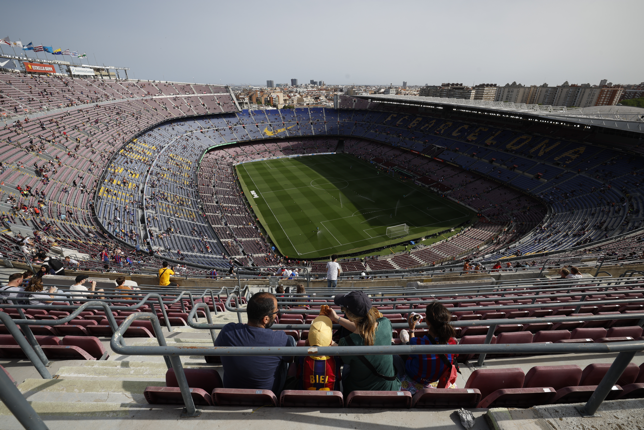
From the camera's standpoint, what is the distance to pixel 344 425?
282 centimetres

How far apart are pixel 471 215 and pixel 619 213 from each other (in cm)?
1367

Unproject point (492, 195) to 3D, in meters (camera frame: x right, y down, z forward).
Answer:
(23.29, -2.69, 38.81)

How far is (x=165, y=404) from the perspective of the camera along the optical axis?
3.07 meters

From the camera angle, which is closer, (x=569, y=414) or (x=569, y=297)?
(x=569, y=414)

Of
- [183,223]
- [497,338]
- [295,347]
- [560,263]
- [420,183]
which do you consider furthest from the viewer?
[420,183]

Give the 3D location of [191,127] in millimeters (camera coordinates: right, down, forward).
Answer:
(-28455, -18989, 62094)

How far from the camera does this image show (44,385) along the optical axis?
3.32 metres

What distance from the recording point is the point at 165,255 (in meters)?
23.8

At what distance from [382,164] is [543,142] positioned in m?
24.4

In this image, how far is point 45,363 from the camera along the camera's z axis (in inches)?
152

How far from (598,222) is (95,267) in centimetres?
3834

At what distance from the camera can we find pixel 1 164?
77.0 feet

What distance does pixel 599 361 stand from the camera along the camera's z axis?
4.39 meters

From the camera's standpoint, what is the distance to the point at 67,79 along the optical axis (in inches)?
1978

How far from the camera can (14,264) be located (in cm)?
1268

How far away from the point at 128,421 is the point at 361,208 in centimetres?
3773

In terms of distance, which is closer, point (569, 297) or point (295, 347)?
point (295, 347)

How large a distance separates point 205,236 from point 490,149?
44.5 meters

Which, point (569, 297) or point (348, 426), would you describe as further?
point (569, 297)

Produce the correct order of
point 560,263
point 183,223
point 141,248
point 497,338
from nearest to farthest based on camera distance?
point 497,338
point 560,263
point 141,248
point 183,223

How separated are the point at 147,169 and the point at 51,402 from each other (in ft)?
139

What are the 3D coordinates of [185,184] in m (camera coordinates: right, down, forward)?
(-19.61, -4.30, 40.75)
